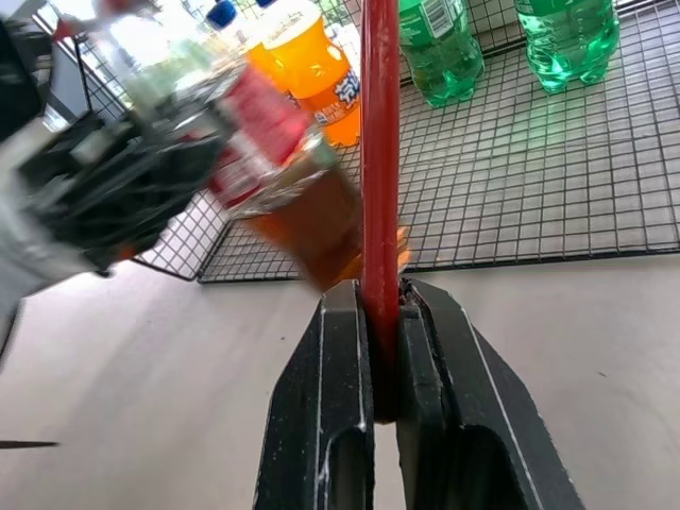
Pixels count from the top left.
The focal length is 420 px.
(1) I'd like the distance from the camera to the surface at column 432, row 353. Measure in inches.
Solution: 2.7 in
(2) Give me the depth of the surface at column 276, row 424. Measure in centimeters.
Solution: 6.0 cm
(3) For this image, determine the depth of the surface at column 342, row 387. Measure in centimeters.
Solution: 6.2 cm
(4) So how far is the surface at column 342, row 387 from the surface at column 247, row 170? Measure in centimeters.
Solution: 12.0 cm
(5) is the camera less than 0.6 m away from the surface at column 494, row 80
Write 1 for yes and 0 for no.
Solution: 1
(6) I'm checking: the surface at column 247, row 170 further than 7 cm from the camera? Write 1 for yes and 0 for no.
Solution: 1
